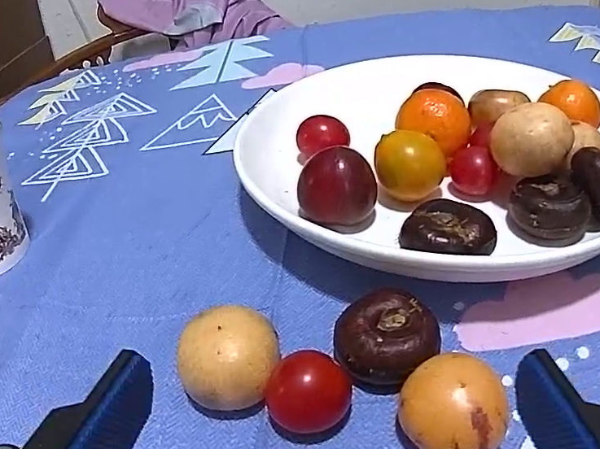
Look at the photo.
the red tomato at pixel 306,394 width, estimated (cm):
3.0
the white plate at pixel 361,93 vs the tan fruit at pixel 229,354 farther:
white plate
